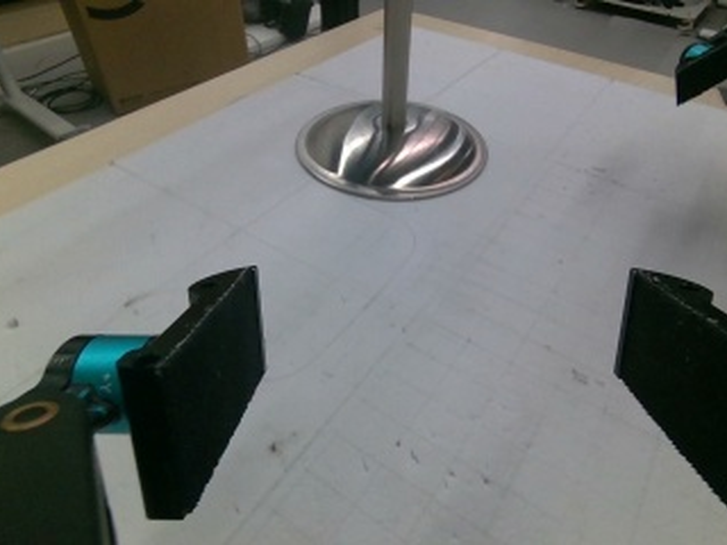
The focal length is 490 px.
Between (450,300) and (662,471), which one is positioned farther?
(450,300)

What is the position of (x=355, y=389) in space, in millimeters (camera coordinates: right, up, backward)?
(-3, -54, -230)

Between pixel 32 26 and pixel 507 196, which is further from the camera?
pixel 32 26

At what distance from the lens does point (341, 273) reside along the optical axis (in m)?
0.285

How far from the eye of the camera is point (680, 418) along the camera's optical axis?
0.080 m

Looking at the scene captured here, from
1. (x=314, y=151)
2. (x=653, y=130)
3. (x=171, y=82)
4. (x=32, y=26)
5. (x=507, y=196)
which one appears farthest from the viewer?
(x=32, y=26)

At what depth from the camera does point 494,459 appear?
8.07 inches

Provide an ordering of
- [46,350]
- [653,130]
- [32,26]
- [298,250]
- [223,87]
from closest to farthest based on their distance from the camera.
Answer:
[46,350] → [298,250] → [653,130] → [223,87] → [32,26]

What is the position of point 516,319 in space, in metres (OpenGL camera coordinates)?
(0.083, -0.025, -0.261)

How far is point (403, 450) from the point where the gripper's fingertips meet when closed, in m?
0.117

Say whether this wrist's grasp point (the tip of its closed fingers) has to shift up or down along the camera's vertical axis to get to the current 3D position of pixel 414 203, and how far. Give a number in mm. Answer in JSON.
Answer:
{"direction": "up", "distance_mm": 55}

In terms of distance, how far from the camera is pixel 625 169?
371 millimetres

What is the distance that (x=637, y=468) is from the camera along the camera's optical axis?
0.201 m

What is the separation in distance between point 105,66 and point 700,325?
189.6 centimetres

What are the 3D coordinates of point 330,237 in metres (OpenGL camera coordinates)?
(-0.020, 0.022, -0.308)

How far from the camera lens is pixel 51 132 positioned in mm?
1508

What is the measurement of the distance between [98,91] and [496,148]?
1.801 meters

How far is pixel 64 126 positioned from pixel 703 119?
1647 mm

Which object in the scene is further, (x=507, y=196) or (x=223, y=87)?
(x=223, y=87)

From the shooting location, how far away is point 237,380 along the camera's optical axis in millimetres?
91

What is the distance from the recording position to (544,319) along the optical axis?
0.261m

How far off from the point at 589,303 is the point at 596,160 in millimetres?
164

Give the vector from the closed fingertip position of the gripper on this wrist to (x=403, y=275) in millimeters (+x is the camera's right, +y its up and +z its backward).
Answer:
(7, 6, -172)

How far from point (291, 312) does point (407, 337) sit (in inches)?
2.47

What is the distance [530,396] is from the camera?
22.7cm

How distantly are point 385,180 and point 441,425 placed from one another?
0.606ft

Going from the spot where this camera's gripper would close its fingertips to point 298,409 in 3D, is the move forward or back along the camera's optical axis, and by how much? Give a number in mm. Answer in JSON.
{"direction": "forward", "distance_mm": 110}
